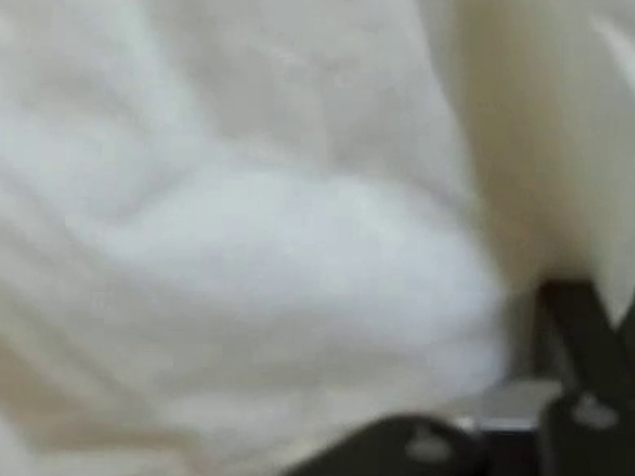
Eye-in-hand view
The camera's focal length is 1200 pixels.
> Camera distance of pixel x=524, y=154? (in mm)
approximately 156 millimeters
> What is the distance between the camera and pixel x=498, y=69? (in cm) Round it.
approximately 15 centimeters
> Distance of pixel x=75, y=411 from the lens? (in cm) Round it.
approximately 16 centimeters
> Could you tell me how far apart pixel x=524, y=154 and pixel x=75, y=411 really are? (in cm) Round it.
approximately 7 centimeters
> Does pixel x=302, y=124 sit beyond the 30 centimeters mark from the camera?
no
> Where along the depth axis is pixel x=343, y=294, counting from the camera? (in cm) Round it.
approximately 16 centimeters
